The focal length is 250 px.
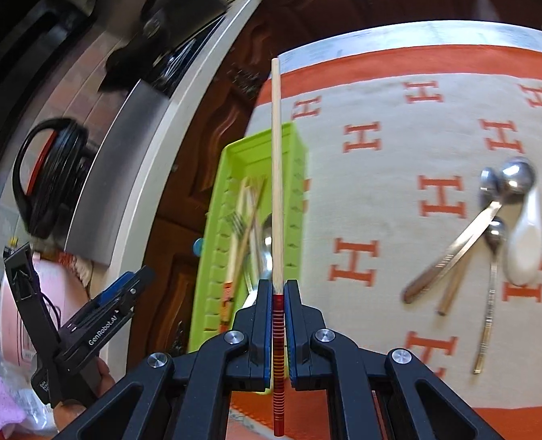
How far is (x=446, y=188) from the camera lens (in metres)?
0.20

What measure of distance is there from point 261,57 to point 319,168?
21.76 inches

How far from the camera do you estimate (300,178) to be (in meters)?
0.29

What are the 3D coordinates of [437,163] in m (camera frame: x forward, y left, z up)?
(0.210, -0.173, 0.061)

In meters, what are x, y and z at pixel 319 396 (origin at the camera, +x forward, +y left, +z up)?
(0.196, -0.048, -0.175)

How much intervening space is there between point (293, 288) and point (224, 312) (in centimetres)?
21.0

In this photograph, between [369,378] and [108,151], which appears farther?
[108,151]

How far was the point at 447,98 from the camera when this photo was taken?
0.719 ft

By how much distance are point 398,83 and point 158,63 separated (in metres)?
0.68

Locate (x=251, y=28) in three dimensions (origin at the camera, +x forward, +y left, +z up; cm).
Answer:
(59.2, 6.3, 58.8)

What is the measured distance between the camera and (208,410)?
0.05 m

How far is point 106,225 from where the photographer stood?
1.152ft

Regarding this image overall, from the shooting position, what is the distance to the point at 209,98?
0.48 metres

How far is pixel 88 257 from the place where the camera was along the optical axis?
12.69 inches

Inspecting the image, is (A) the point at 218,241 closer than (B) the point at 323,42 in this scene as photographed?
Yes

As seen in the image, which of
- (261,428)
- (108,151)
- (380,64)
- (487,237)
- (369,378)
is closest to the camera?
(369,378)

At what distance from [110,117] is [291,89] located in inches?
30.89

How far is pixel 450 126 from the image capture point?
210 millimetres

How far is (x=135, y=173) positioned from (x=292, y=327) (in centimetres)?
41.9

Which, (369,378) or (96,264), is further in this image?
(96,264)

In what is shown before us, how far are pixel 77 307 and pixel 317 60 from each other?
2.105 feet

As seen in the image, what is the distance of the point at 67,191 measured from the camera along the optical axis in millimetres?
391

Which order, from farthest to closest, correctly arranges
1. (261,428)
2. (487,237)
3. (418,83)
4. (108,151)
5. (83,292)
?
(83,292) → (108,151) → (418,83) → (261,428) → (487,237)
